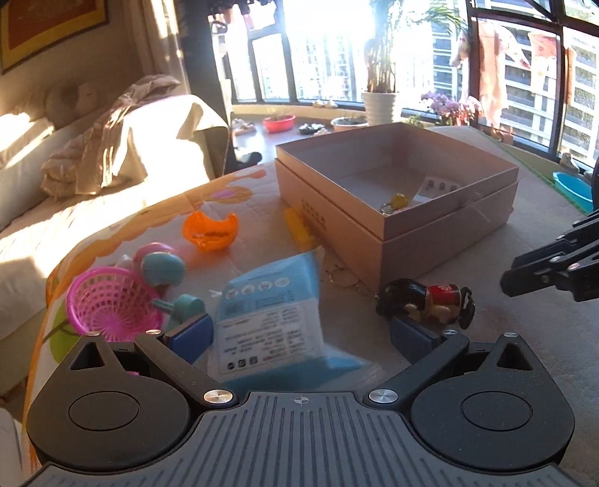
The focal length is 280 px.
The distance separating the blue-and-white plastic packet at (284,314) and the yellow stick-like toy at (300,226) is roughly 14.2 centimeters.
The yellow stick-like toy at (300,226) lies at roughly 27.0 centimeters from the camera.
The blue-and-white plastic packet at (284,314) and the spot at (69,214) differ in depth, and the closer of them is the blue-and-white plastic packet at (284,314).
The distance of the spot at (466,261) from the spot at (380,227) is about 11.0 centimeters.
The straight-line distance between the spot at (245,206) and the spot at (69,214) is 73.0 centimeters.
